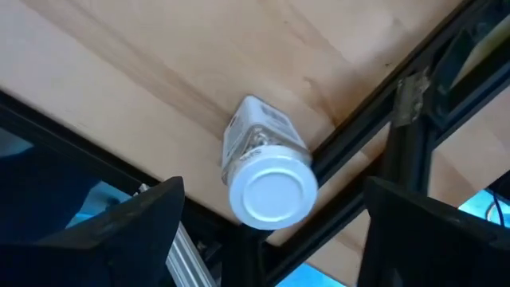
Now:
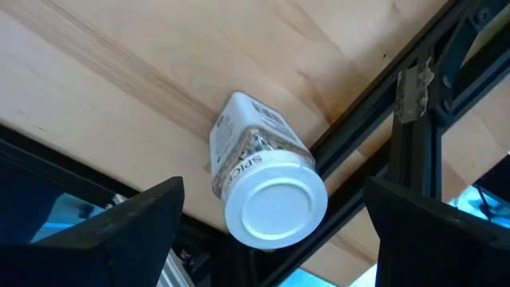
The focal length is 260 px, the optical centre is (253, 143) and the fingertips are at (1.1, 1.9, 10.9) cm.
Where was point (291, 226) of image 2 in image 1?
[286, 211]
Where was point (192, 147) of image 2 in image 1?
[207, 144]
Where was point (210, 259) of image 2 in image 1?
[222, 248]
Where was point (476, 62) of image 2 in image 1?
[478, 73]
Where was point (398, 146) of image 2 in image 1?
[391, 148]
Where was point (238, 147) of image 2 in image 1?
[244, 142]
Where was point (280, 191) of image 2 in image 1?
[276, 179]
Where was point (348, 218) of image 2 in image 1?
[351, 217]
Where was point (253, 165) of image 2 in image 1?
[254, 156]
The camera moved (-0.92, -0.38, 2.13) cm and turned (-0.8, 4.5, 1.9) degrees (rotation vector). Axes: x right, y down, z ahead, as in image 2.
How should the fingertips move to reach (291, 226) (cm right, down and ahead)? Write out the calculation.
Same point in image 1: (286, 211)
Lens distortion: small
With the camera's turn undone = (286, 211) rotated by (0.8, -4.5, -1.9) degrees = (267, 206)
Parallax in x = 267 - 291 = -24 px
Pixels from centre = 267 - 253 = 14 px
Depth = (focal length * move right - pixels from centre * move ahead) / parallax = (260 * (-0.92) - 14 * 2.13) / (-24) = (-239.2 - 29.82) / (-24) = -269.02 / (-24) = 11.2 cm
Right of the camera = (x - centre x) * depth / focal length = (291 - 253) * 11.2 / 260 = 1.6 cm
Down from the camera = (y - centre y) * depth / focal length = (226 - 143) * 11.2 / 260 = 3.6 cm
From the fingertips = (right, down, depth) - fingertips = (1.6, 3.6, 11.2) - (1.1, 1.9, 10.9) = (0.5, 1.7, 0.3) cm
Between the fingers? maybe
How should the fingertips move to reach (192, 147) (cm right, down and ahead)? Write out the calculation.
Same point in image 1: (207, 144)
Lens distortion: small
With the camera's turn undone = (207, 144) rotated by (0.8, -4.5, -1.9) degrees = (186, 142)
Parallax in x = 186 - 192 = -6 px, too small to triangulate
Estimated depth ≈ 20.6 cm
Right of the camera = (x - centre x) * depth / focal length = (192 - 253) * 20.6 / 260 = -4.8 cm
Down from the camera = (y - centre y) * depth / focal length = (147 - 143) * 20.6 / 260 = 0.3 cm
From the fingertips = (right, down, depth) - fingertips = (-4.8, 0.3, 20.6) - (1.1, 1.9, 10.9) = (-5.9, -1.6, 9.7) cm
Between the fingers? no
